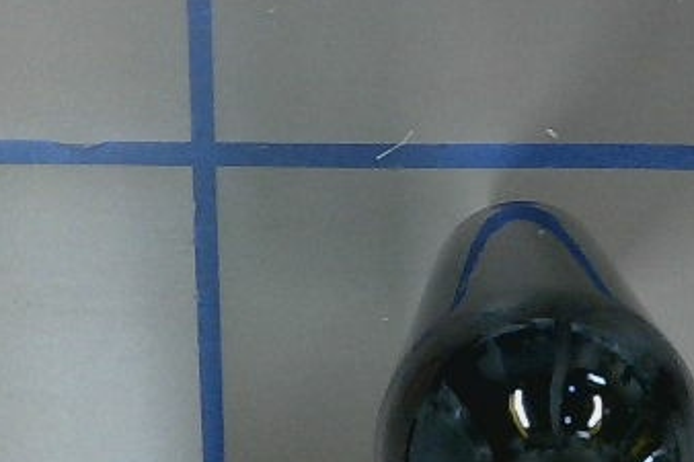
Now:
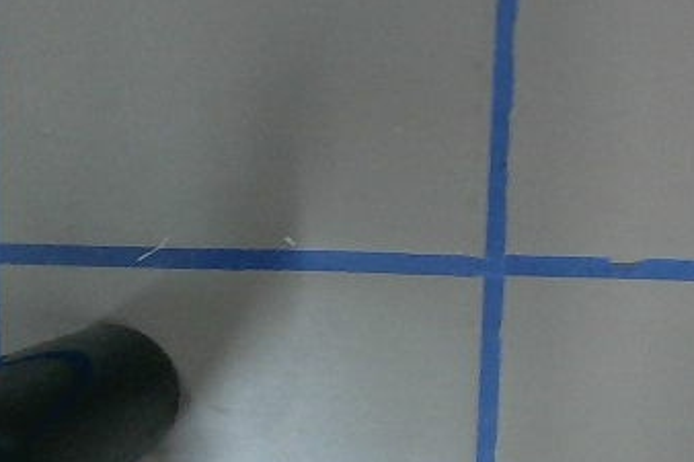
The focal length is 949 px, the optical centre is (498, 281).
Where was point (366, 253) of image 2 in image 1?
[641, 145]
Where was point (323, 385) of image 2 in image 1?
hidden
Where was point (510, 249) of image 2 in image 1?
out of view
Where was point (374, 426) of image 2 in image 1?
hidden
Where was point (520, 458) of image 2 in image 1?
out of view
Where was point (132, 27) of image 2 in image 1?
out of view
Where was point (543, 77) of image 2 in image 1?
out of view
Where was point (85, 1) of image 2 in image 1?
out of view
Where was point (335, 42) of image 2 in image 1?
out of view
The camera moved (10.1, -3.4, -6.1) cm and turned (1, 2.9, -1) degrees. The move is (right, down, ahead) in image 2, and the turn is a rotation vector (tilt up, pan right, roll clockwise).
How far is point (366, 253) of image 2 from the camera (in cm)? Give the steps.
Match in image 1: (641, 145)
Lens distortion: small
Without the rotation = (641, 145) rotated by (-1, -2.9, 1) degrees = (594, 165)
Parallax in x = 594 − 366 = 228 px
Pixels from centre = 594 − 498 = 96 px
Depth = (focal length × move right − pixels from centre × move ahead) ÷ parallax = (949 × 10.1 − 96 × (-6.1)) ÷ 228 = (9584.9 − (-585.6)) ÷ 228 = 10170.5 ÷ 228 = 44.6 cm
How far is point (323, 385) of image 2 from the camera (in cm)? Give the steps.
Match in image 1: hidden, so can't triangulate
Estimated depth ≈ 45.5 cm
